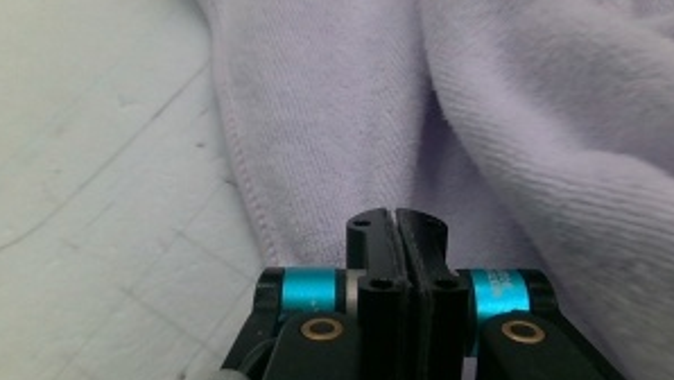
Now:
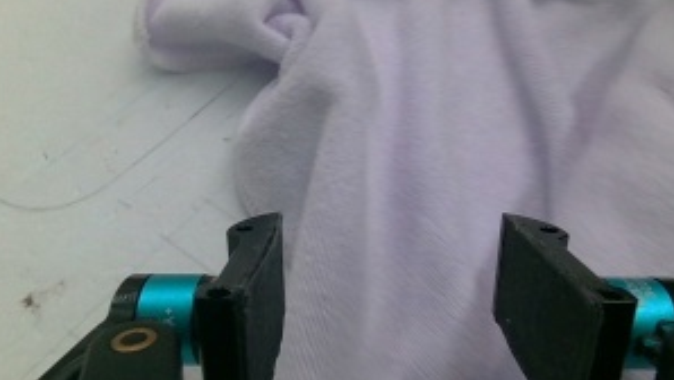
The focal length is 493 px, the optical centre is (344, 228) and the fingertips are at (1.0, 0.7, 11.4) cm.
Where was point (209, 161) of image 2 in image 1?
[179, 177]
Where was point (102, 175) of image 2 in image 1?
[40, 206]
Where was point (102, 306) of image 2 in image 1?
out of view
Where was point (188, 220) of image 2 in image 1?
[156, 263]
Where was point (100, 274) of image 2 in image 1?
[42, 349]
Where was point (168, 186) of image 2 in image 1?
[127, 216]
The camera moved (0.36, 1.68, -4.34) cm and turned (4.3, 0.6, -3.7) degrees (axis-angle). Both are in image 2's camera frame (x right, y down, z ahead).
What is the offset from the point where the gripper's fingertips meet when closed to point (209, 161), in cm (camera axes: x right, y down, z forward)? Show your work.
Same point in image 1: (179, 177)
Lens distortion: small
Without the rotation = (179, 177) rotated by (-4.3, -0.6, 3.7) degrees = (177, 203)
Shift in y = 203 - 161 = 42 px
Pixels from centre = 203 - 228 = -25 px
Depth = (focal length * move down - pixels from centre * move ahead) / shift = (493 * 1.68 - (-25) * (-4.34)) / 42 = (828.24 - 108.5) / 42 = 719.74 / 42 = 17.1 cm
Right of the camera = (x - centre x) * depth / focal length = (209 - 344) * 17.1 / 493 = -4.7 cm
Down from the camera = (y - centre y) * depth / focal length = (161 - 228) * 17.1 / 493 = -2.3 cm
Offset = (right, down, depth) - fingertips = (-4.7, -2.3, 17.1) - (1.0, 0.7, 11.4) = (-5.7, -3.0, 5.7) cm
Between the fingers? no
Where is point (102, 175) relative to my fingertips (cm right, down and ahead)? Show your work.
Same point in image 1: (40, 206)
Lens distortion: small
Without the rotation = (40, 206) rotated by (-4.3, -0.6, 3.7) degrees = (34, 223)
Shift in x = 34 - 102 = -68 px
Pixels from centre = 34 - 344 = -310 px
Depth = (focal length * move right - pixels from centre * move ahead) / shift = (493 * 0.36 - (-310) * (-4.34)) / (-68) = (177.48 - 1345.4) / (-68) = -1167.92 / (-68) = 17.2 cm
Right of the camera = (x - centre x) * depth / focal length = (102 - 344) * 17.2 / 493 = -8.4 cm
Down from the camera = (y - centre y) * depth / focal length = (175 - 228) * 17.2 / 493 = -1.8 cm
Offset = (right, down, depth) - fingertips = (-8.4, -1.8, 17.2) - (1.0, 0.7, 11.4) = (-9.4, -2.5, 5.8) cm
Between the fingers? no
